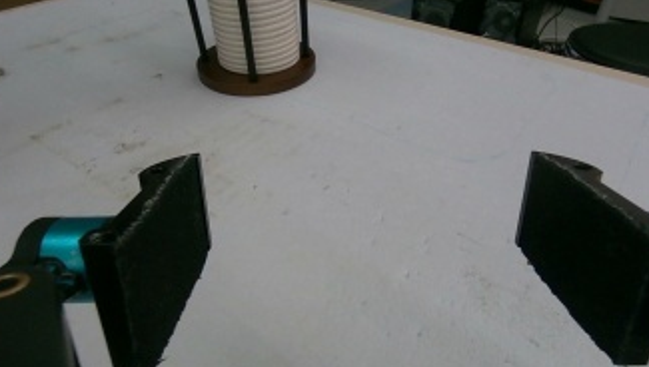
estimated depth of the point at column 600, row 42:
99 centimetres
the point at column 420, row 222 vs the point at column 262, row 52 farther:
the point at column 262, row 52
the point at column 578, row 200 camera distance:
9 centimetres
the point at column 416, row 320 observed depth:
19 centimetres
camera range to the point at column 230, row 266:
22 centimetres
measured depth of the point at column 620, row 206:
8 centimetres
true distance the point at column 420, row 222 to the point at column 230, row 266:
11 centimetres
